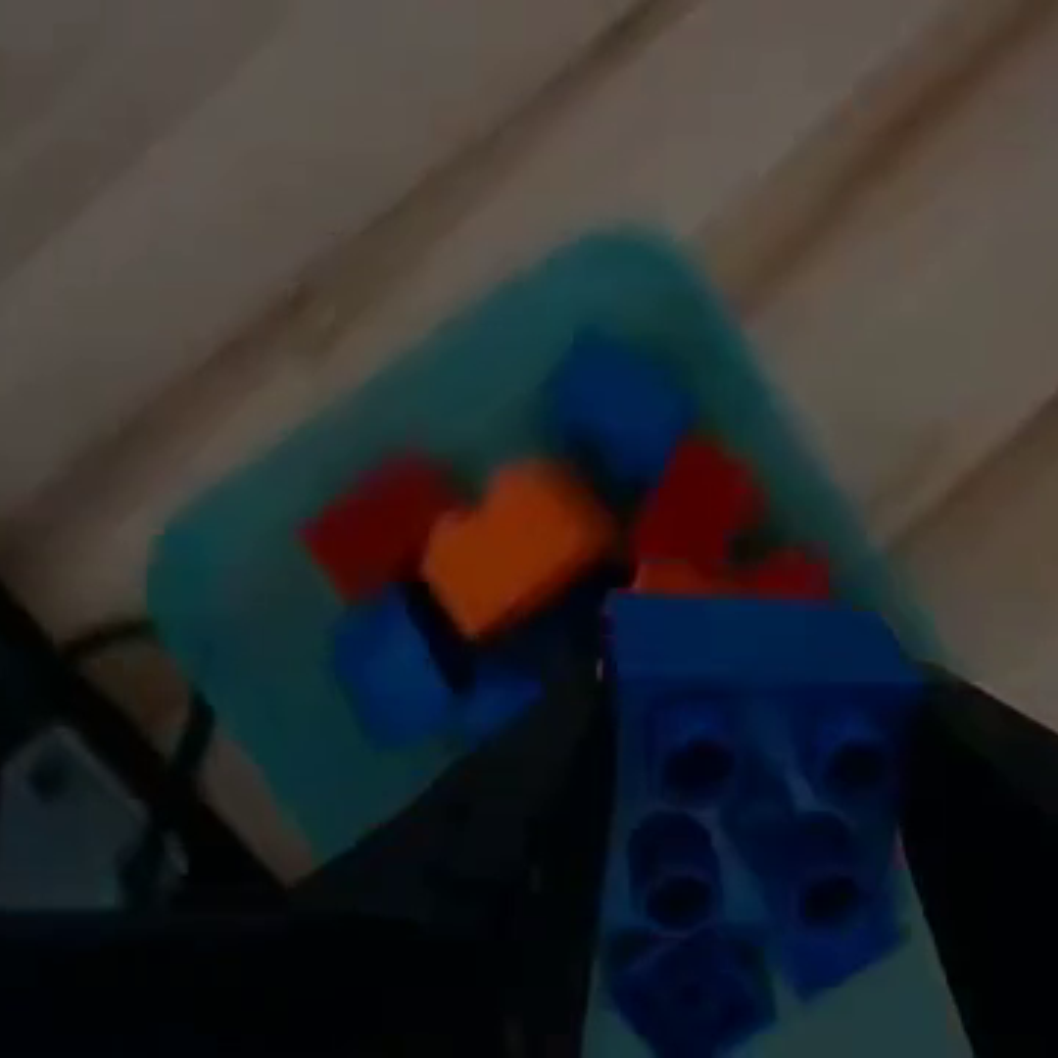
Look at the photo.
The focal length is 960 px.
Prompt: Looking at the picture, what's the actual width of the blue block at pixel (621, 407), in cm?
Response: 3.1 cm

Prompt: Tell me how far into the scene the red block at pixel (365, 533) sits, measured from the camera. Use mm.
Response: 218 mm

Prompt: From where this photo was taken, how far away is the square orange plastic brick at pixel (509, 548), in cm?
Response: 19.6 cm

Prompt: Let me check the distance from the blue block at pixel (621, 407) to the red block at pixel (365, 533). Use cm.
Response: 6.5 cm

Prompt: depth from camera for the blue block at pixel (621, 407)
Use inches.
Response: 8.5 in

